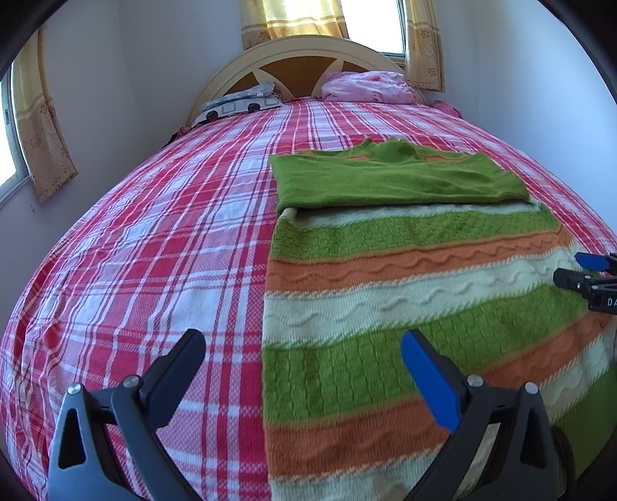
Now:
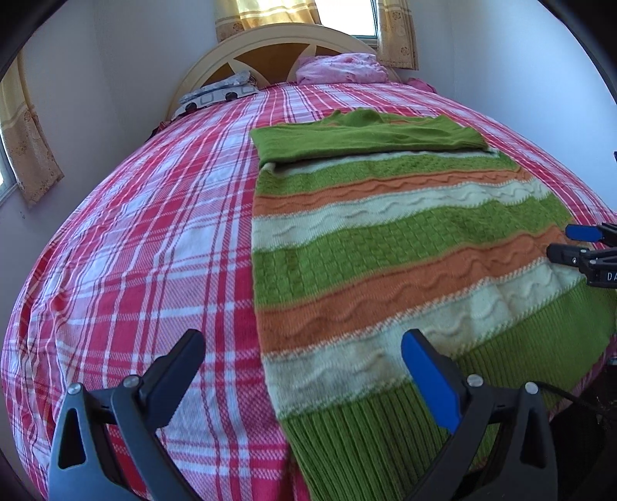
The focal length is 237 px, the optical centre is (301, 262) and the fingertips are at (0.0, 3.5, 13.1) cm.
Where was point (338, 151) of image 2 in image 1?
[373, 201]
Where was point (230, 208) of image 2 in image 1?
[239, 266]
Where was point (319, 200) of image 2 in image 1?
[348, 275]
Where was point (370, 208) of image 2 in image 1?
[410, 296]
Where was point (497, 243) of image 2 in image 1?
[539, 343]
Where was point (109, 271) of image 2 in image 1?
[102, 319]
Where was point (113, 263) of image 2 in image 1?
[106, 309]
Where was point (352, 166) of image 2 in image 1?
[389, 224]
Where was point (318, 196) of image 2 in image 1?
[348, 268]
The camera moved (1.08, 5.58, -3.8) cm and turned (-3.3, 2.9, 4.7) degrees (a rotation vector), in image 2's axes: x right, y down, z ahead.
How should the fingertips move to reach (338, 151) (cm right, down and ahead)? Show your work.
In image 1: (373, 201)
Lens distortion: too large to triangulate
Estimated depth ≈ 27.1 cm
Right of the camera ≈ 4.7 cm
Down from the camera ≈ -14.0 cm
From the fingertips = (right, down, depth) - fingertips = (4.7, -14.0, 27.1) - (0.0, 3.5, 13.1) = (4.7, -17.5, 14.0) cm
Between the fingers? no
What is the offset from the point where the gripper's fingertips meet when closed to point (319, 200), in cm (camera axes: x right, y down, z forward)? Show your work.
In image 1: (348, 275)
Lens distortion: small
Without the rotation = (348, 275) rotated by (3.3, -2.9, -4.7) degrees = (336, 258)
Disparity in y = 258 - 200 = 58 px
Pixels from centre = 258 - 262 = -4 px
Depth = (focal length * move down - pixels from centre * move ahead) / disparity = (237 * 5.58 - (-4) * (-3.8)) / 58 = (1322.46 - 15.2) / 58 = 1307.26 / 58 = 22.5 cm
Right of the camera ≈ 1.7 cm
Down from the camera ≈ -6.1 cm
From the fingertips = (right, down, depth) - fingertips = (1.7, -6.1, 22.5) - (0.0, 3.5, 13.1) = (1.7, -9.6, 9.4) cm
Between the fingers? no
